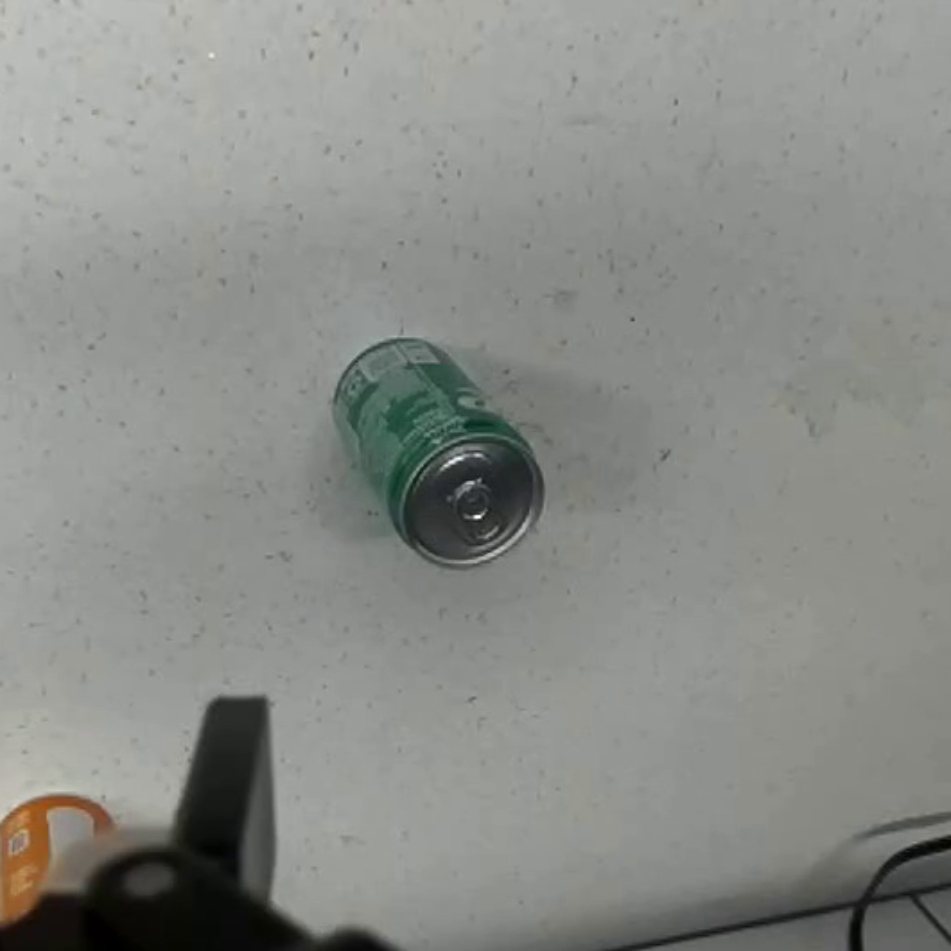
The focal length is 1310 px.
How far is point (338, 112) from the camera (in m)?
0.489
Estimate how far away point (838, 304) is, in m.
0.590
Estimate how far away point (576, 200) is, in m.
0.533
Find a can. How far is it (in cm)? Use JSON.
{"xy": [436, 447], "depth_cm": 45.7}
